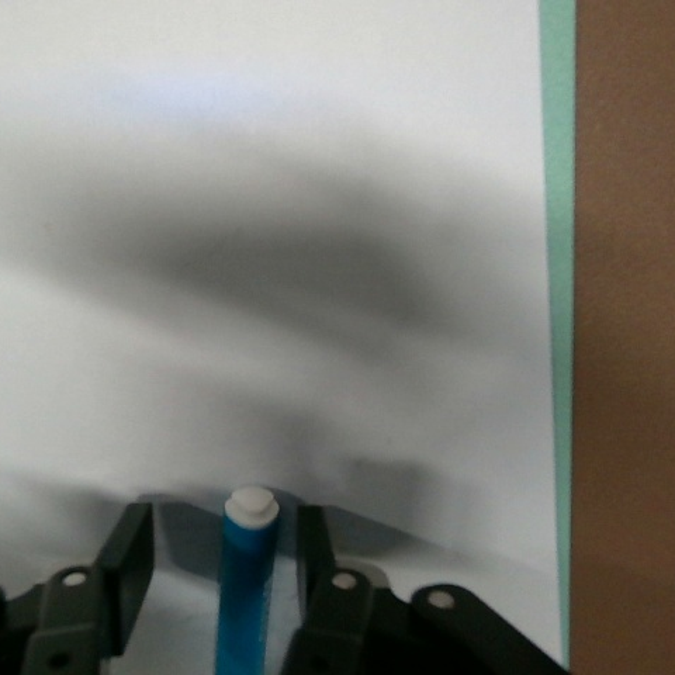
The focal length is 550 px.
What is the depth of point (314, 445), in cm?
15.3
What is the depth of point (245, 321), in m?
0.145
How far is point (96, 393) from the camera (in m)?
0.155
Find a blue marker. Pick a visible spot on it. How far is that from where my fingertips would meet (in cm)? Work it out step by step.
Where the fingertips would meet: at (227, 538), depth ≈ 16.4 cm
Blue marker: at (243, 582), depth ≈ 15.4 cm
Ahead = object depth − fingertip depth = 15.4 − 16.4 = -1.0 cm
Right of the fingertips ≈ 0.5 cm
Down from the fingertips ≈ 0.9 cm
Straight-line distance = √(ahead² + right² + down²) = √((-1.0)² + 0.5² + 0.9²) = 1.4 cm
